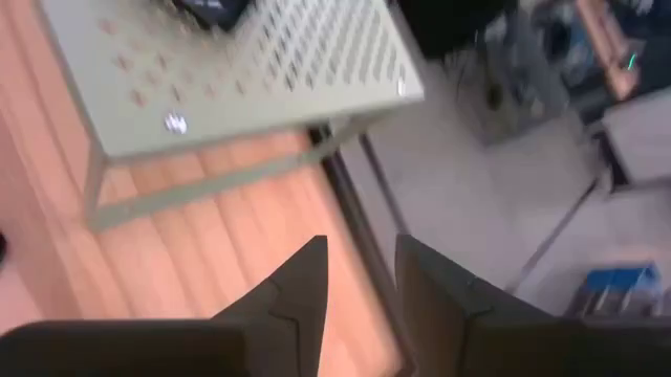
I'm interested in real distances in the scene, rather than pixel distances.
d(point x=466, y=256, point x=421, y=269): 2.11 m
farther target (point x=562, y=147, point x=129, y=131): point x=562, y=147
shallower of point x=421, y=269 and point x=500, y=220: point x=421, y=269
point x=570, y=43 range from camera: 2.05 m
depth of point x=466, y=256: 2.01 m
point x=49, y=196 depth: 0.23 m
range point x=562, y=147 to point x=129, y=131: 4.14 m
